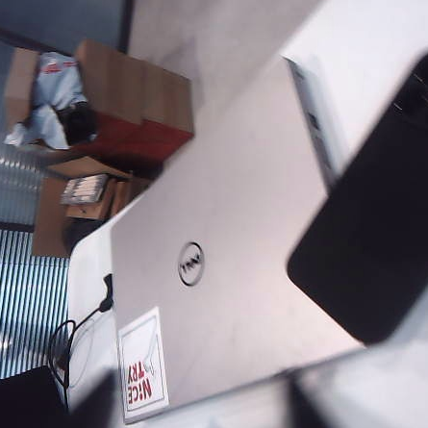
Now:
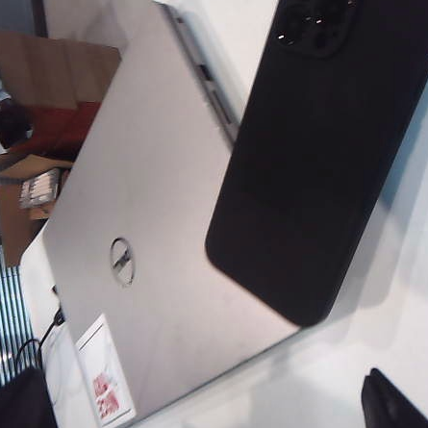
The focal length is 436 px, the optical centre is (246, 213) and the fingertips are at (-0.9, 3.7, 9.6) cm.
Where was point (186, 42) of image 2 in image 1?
[302, 95]
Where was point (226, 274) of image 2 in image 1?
[300, 289]
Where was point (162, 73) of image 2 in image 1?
[274, 113]
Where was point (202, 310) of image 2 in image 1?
[264, 318]
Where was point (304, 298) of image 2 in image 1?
[373, 319]
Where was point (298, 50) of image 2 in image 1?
[412, 122]
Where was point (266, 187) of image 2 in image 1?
[358, 224]
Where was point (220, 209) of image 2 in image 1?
[310, 234]
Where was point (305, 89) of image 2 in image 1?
[411, 153]
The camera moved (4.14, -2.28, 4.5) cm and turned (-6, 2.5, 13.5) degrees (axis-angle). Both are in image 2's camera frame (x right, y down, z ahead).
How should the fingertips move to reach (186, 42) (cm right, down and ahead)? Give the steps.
In image 1: (302, 95)
Lens distortion: small
With the camera's turn undone = (302, 95) rotated by (6, -2.5, -13.5) degrees = (249, 37)
Parallax in x = 249 - 186 = 63 px
Pixels from centre = 249 - 246 = 3 px
Depth = (focal length * move right - pixels from centre * move ahead) / parallax = (436 * 4.14 - 3 * 4.5) / 63 = (1805.04 - 13.5) / 63 = 1791.54 / 63 = 28.4 cm
Right of the camera = (x - centre x) * depth / focal length = (186 - 246) * 28.4 / 436 = -3.9 cm
Down from the camera = (y - centre y) * depth / focal length = (42 - 213) * 28.4 / 436 = -11.1 cm
From the fingertips = (right, down, depth) - fingertips = (-3.9, -11.1, 28.4) - (-0.9, 3.7, 9.6) = (-3.0, -14.8, 18.8) cm
Between the fingers? no
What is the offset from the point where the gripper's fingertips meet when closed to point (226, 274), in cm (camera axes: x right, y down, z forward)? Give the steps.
In image 1: (300, 289)
Lens distortion: small
With the camera's turn undone = (300, 289) rotated by (6, -2.5, -13.5) degrees = (291, 231)
Parallax in x = 291 - 226 = 65 px
Pixels from centre = 291 - 246 = 45 px
Depth = (focal length * move right - pixels from centre * move ahead) / parallax = (436 * 4.14 - 45 * 4.5) / 65 = (1805.04 - 202.5) / 65 = 1602.54 / 65 = 24.7 cm
Right of the camera = (x - centre x) * depth / focal length = (226 - 246) * 24.7 / 436 = -1.1 cm
Down from the camera = (y - centre y) * depth / focal length = (274 - 213) * 24.7 / 436 = 3.5 cm
From the fingertips = (right, down, depth) - fingertips = (-1.1, 3.5, 24.7) - (-0.9, 3.7, 9.6) = (-0.2, -0.2, 15.1) cm
Between the fingers? no
